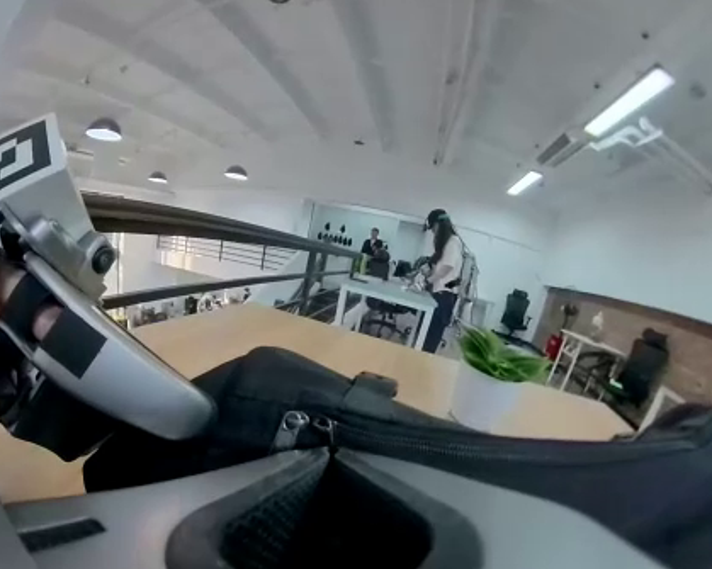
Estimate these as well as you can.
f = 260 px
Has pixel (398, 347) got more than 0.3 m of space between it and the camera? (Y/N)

Y.

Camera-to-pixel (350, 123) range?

Roughly 5.14 m.

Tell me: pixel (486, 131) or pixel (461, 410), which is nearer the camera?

Pixel (461, 410).

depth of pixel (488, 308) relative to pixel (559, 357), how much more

Roughly 2.39 m.

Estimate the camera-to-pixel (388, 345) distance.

Roughly 0.69 m.

